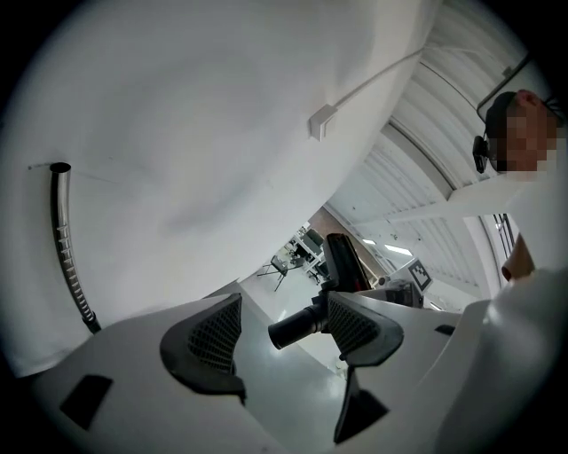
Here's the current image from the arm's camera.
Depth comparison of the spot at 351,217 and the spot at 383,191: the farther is the spot at 351,217.
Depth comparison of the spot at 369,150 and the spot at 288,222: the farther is the spot at 369,150.
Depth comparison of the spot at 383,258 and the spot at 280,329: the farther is the spot at 383,258.
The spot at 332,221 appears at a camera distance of 5.86 metres.
